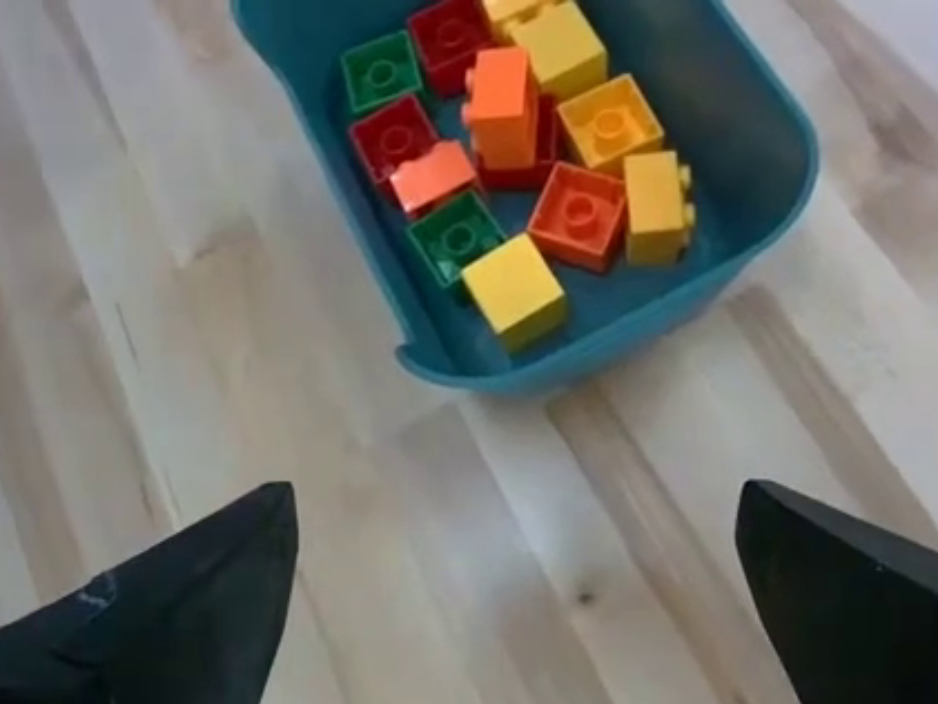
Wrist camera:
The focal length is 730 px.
fingers to the yellow bar block at pixel column 511, row 286 how far
Give it in cm. Answer: Estimated at 17.5 cm.
To aim straight at the orange block at pixel column 497, row 112, how far up or down in the tool frame should the gripper travel (cm)? Answer: I'd say 5.9 cm up.
If we only count the gripper's forward direction, how far is the green block at pixel column 377, row 65 from the fingertips (cm)? Answer: Around 24.9 cm to go.
How far would the fingers have to move in a straight line to touch the red block at pixel column 582, row 210 (cm)? Answer: 20.8 cm.
Where does the green block at pixel column 377, row 65 sit laterally compared with the fingertips (cm)? Answer: From here, 4.9 cm left.
Say the depth of the orange block at pixel column 497, row 112. Give it in cm. Answer: I'd say 26.5 cm.
